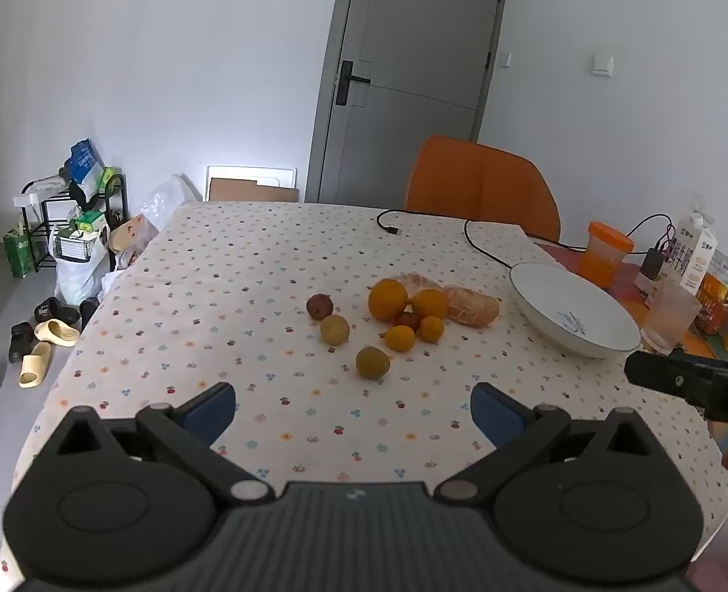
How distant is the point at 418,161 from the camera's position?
82.4 cm

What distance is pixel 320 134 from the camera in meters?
1.633

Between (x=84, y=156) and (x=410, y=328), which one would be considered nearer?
(x=410, y=328)

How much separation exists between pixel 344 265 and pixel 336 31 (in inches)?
59.89

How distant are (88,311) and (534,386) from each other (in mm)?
1718

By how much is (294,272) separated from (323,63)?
1.497 m

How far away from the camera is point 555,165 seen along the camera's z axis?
1.228 metres

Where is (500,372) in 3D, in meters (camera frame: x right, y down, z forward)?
(0.130, 0.072, 0.319)

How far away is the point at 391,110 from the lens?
1.635m

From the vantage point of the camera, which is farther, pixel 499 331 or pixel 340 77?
pixel 340 77

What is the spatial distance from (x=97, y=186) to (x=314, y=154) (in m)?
1.117

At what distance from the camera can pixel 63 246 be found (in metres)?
1.200

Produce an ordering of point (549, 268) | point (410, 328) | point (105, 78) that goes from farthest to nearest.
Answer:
1. point (105, 78)
2. point (549, 268)
3. point (410, 328)

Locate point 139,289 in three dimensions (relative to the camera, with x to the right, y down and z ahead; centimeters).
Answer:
(-24.1, -0.8, 33.1)

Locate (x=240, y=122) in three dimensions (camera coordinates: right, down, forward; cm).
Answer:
(-59.8, -84.5, 152.4)

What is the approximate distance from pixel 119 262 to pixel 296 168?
3.312 ft

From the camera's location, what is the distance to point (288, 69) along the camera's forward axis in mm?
1433

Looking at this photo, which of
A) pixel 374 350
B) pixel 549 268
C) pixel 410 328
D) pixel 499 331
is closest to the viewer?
pixel 374 350

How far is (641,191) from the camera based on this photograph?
2.739 feet

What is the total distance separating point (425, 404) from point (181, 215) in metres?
0.469

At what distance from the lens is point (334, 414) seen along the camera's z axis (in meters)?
0.251

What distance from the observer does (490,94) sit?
1617 millimetres

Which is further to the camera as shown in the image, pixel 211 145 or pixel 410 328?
pixel 211 145
